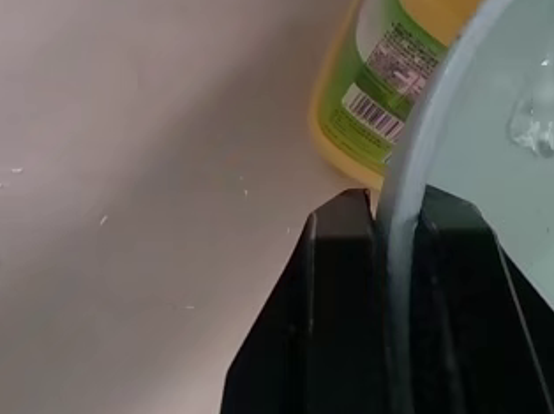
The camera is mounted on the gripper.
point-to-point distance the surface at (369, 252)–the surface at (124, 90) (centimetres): 21.5
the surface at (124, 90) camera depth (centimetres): 27.2
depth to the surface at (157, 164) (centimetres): 26.8
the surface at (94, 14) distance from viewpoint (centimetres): 27.8
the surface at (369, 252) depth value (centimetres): 7.4
